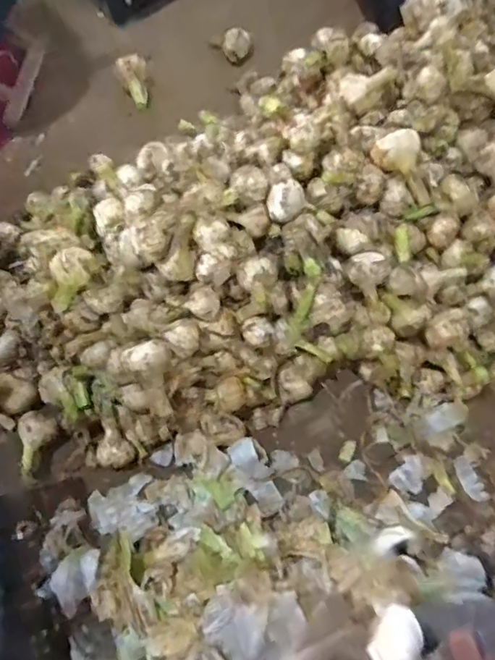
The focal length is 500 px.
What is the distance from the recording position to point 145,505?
2.153 ft

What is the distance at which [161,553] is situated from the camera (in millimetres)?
600

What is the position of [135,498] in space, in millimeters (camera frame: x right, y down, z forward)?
(-149, 224, 669)

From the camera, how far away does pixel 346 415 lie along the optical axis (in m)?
0.724

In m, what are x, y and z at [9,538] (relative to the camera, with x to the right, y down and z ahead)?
(-0.290, 0.254, 0.612)

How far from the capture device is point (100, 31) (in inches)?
42.68

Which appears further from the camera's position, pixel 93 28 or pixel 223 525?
pixel 93 28

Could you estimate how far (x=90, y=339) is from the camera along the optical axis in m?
0.648

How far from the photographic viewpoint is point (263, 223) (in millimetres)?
649

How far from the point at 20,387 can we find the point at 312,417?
0.416m

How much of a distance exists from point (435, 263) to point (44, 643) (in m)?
0.676

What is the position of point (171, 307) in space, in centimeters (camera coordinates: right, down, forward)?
(-10.0, -3.0, 65.8)

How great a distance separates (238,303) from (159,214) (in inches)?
6.13

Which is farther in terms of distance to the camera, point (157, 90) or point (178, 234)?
point (157, 90)

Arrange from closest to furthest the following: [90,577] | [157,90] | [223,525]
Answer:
[90,577], [223,525], [157,90]

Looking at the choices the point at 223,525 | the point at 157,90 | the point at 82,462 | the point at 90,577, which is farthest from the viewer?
the point at 157,90

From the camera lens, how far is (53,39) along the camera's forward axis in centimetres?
103.9

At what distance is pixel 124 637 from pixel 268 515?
0.698 ft

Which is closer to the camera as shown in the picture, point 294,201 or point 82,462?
point 294,201

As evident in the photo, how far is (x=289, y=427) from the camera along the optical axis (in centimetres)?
71.4

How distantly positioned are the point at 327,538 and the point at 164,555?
0.643ft

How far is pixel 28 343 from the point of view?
2.309ft

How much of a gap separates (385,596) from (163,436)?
0.337 meters
